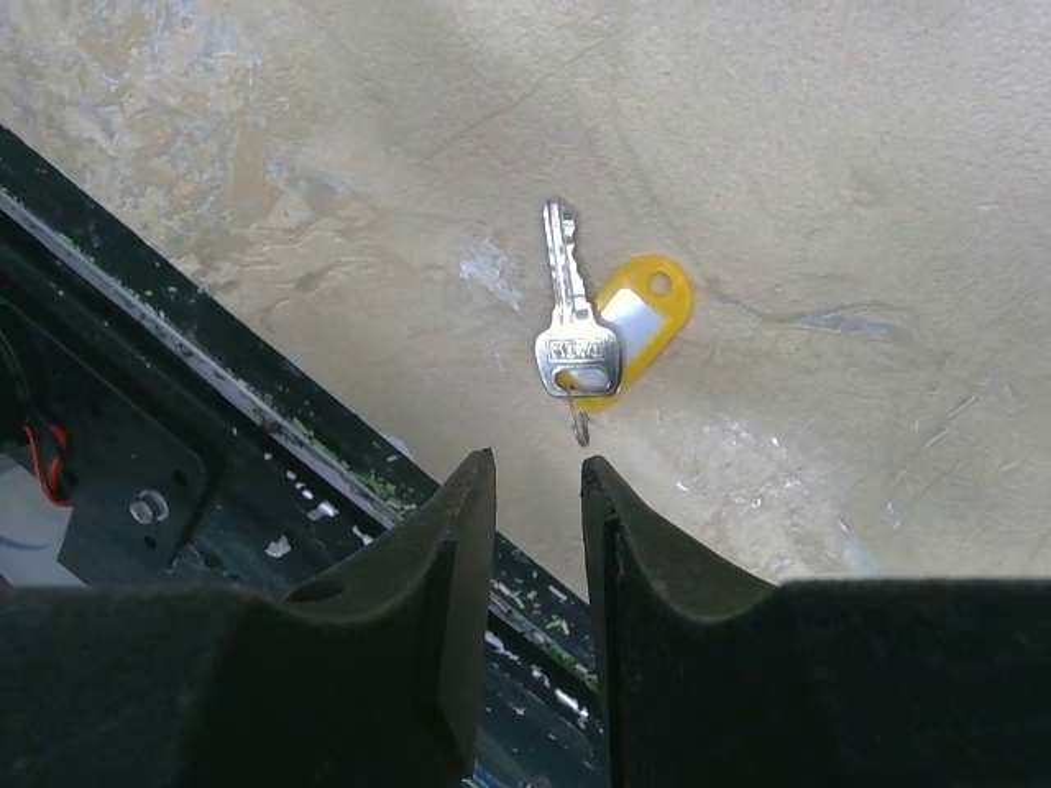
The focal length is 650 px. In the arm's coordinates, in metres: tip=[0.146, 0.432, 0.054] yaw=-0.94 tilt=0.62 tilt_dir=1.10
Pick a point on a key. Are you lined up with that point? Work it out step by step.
Key: pixel (570, 337)
Going straight down, the gripper lands at: (578, 409)
Error right in the picture ≈ -0.002 m
Error up in the picture ≈ 0.021 m
Picture right, in the arm's axes = (cos(yaw), sin(yaw)) = (cos(-0.94), sin(-0.94)) = (0.590, -0.808)
Picture up, in the arm's axes = (-sin(yaw), cos(yaw)) = (0.808, 0.590)
Move = error right · picture right + error up · picture up = -0.002 · (0.590, -0.808) + 0.021 · (0.808, 0.590) = (0.016, 0.014) m
Goal = tip + move = (0.146, 0.432) + (0.016, 0.014) = (0.162, 0.446) m
Length of the move = √(0.016² + 0.014²) = 0.021 m
Lined up (within 0.02 m)? 0.021 ≥ 0.02, so no
